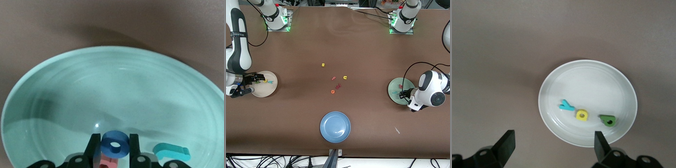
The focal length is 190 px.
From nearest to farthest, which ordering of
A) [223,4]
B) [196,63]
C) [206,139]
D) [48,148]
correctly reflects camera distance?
[223,4]
[196,63]
[206,139]
[48,148]

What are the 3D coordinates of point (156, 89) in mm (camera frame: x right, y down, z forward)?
(34, 4, 142)

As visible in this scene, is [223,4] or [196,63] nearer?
[223,4]

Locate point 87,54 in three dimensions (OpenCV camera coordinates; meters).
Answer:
(-0.016, -0.019, 0.122)

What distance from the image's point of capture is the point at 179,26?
0.407ft

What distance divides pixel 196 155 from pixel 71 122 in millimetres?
116

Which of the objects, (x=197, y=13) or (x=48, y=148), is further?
(x=48, y=148)

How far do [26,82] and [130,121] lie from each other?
0.087 meters

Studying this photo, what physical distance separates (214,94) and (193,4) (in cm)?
6.1

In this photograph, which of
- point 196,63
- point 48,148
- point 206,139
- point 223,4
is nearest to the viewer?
point 223,4

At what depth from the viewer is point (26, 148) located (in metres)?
0.179

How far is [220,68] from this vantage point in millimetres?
134

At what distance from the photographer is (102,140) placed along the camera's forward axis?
155 millimetres

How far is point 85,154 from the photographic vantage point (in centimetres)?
13.0

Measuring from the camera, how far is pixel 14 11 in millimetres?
136

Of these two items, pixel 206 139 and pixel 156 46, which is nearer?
pixel 156 46

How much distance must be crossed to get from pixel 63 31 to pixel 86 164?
91 mm

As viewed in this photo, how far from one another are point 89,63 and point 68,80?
24 millimetres

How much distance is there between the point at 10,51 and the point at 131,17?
3.87 inches

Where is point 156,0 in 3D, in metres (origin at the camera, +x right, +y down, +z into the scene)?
(0.029, -0.055, 0.118)

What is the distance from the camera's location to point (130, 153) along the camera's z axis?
0.130 meters

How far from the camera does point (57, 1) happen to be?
128mm

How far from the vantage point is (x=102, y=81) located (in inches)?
5.81
